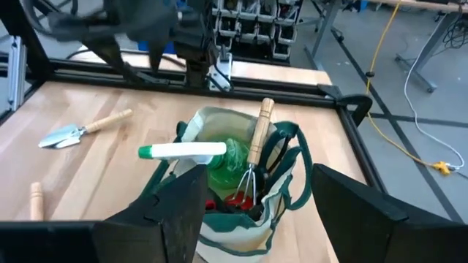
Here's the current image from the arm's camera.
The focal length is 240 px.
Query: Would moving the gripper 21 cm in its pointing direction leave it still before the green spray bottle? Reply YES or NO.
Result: NO
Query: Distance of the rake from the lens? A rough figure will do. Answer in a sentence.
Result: The image puts the rake at a depth of 32 cm.
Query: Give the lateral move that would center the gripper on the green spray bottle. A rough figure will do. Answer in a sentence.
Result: To be in line with the green spray bottle, the fingertips should slide 6 cm to the left.
